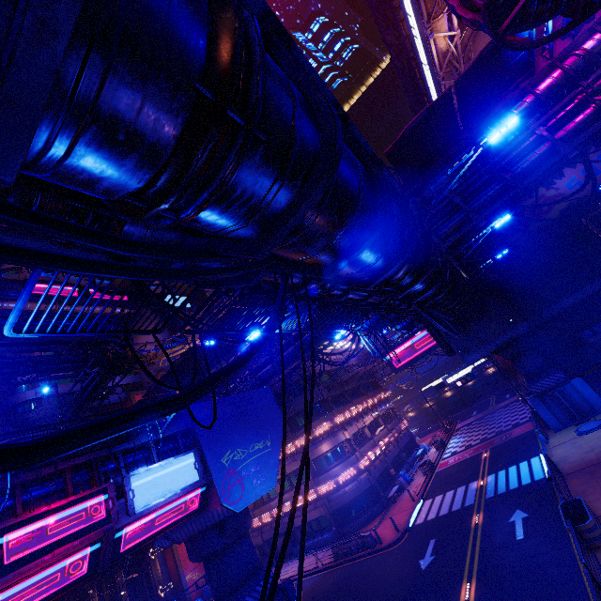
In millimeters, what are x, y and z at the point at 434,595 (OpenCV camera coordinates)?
(6450, 14235, 14484)

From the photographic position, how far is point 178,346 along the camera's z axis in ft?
112

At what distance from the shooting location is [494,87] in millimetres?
16406

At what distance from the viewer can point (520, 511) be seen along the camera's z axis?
16938mm

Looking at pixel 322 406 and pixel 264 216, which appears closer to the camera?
pixel 264 216

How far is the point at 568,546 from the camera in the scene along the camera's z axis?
12.8 meters

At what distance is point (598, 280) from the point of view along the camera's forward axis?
2386 centimetres

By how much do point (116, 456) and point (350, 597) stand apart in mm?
16619

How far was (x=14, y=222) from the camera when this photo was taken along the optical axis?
2.02 m

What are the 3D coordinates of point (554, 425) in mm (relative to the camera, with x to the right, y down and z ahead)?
(19971, 9856, 23625)

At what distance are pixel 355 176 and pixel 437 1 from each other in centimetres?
4355

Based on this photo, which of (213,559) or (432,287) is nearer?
(432,287)

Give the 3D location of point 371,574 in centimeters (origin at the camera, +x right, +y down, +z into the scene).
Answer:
(463, 1786, 1961)

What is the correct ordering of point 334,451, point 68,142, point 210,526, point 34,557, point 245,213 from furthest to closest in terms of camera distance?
point 334,451, point 210,526, point 34,557, point 245,213, point 68,142

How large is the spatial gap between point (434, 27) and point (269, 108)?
156ft

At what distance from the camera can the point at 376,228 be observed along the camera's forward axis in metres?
3.96

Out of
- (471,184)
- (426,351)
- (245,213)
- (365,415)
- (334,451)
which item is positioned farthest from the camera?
(426,351)

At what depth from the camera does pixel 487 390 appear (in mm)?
60781

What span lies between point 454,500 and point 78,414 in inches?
1357

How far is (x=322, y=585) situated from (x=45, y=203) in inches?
1153

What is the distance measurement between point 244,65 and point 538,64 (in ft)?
73.8

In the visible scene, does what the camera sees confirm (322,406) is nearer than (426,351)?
Yes

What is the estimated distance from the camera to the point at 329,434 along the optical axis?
103 feet
